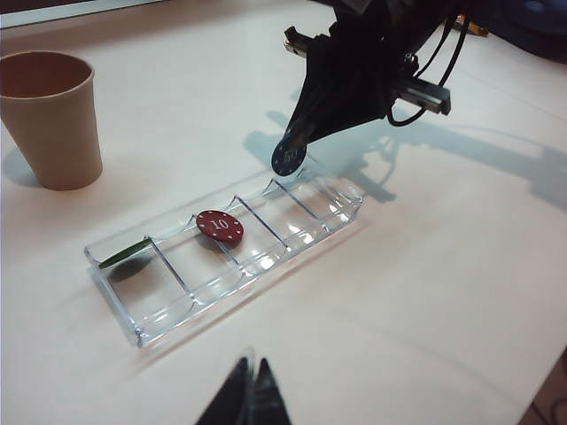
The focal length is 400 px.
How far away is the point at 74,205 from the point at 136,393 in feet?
0.57

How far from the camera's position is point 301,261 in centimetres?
31.6

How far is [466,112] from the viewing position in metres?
0.51

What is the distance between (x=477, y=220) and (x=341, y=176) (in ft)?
0.43

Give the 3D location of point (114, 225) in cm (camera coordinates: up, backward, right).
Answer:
(-1.0, -32.3, -14.1)

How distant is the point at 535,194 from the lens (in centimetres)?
41.0

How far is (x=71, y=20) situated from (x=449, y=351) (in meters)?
0.63

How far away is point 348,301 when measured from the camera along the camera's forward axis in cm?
29.5

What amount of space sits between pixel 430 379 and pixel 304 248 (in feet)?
0.42

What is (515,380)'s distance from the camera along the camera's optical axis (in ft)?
0.87

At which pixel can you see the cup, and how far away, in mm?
(48, 115), 285 mm

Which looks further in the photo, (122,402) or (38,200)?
(38,200)

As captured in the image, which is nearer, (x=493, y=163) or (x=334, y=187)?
(x=334, y=187)

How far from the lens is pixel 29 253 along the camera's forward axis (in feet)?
0.97

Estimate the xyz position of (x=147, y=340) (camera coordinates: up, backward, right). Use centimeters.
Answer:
(-8.1, -25.8, -9.2)

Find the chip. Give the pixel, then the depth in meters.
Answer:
(289, 158), 0.349 meters

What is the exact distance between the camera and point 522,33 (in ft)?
2.23

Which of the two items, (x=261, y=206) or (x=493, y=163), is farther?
(x=493, y=163)

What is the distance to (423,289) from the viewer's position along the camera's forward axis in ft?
1.02
